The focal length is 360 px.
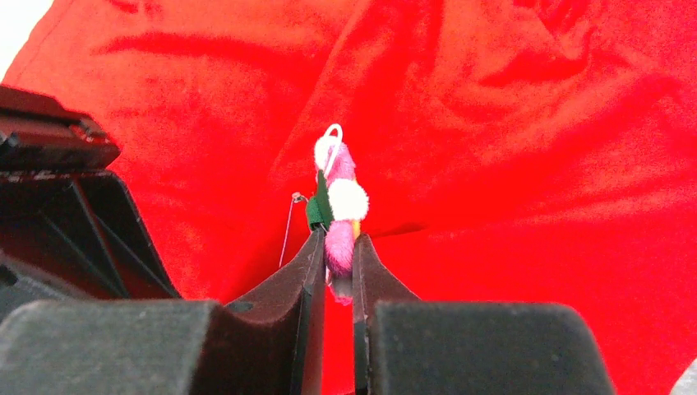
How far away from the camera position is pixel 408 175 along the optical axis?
0.21 metres

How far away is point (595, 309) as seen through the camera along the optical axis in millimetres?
187

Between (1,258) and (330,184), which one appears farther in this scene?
(330,184)

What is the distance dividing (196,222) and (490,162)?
202mm

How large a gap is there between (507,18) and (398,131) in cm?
8.7

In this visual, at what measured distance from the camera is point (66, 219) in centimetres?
12.0

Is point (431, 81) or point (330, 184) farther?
point (431, 81)

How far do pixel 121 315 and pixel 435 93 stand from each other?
8.08 inches

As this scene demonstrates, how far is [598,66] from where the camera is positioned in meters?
0.19

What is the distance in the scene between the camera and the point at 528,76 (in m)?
0.20

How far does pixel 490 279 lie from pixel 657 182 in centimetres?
9.6

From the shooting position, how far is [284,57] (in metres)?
0.24

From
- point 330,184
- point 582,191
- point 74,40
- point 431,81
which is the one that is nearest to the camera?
point 330,184

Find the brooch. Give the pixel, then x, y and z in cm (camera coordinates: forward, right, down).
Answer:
[341, 197], at (12.7, -0.5, 0.1)

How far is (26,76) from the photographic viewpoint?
0.997 ft

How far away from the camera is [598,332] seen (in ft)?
0.61

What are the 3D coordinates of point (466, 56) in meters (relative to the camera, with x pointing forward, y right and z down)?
(0.207, 0.065, -0.081)

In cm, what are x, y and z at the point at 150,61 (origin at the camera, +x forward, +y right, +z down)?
(26.9, -15.5, -10.2)
